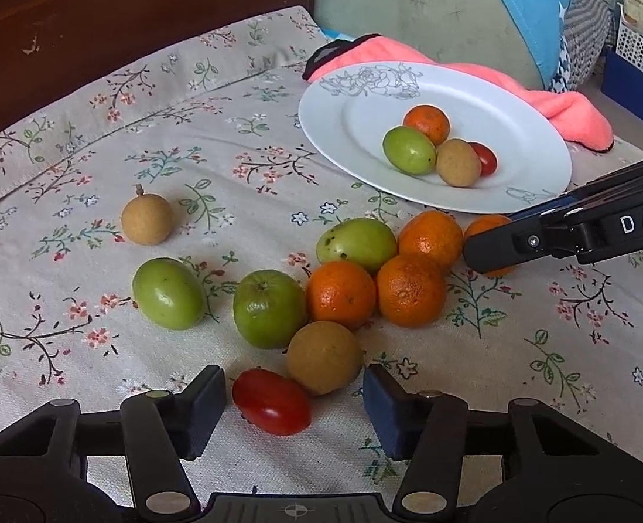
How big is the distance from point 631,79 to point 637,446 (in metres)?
1.803

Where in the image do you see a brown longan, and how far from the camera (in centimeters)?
(324, 357), 15.4 centimeters

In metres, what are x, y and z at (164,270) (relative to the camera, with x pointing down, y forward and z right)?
(0.004, 0.171, -0.064)

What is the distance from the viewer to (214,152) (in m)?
0.275

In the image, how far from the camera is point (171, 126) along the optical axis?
1.000 ft

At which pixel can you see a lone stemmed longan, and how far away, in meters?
(146, 218), 0.200 meters

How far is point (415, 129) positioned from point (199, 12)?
26.6 cm

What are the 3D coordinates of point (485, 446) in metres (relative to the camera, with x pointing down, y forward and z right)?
(0.042, 0.089, 0.038)

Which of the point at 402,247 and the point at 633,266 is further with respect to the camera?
the point at 633,266

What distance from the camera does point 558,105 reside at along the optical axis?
0.331 m

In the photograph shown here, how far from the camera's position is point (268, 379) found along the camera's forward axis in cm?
15.0

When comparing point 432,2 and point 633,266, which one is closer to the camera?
point 633,266

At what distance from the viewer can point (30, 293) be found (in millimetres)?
183

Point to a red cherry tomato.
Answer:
[272, 401]

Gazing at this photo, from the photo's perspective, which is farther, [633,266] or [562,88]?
[562,88]

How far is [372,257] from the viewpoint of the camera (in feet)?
0.630

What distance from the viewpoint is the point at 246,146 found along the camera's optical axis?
283mm

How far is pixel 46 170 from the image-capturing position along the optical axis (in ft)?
0.866

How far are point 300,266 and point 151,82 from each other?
22.3 centimetres

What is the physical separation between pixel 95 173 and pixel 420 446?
0.267 meters
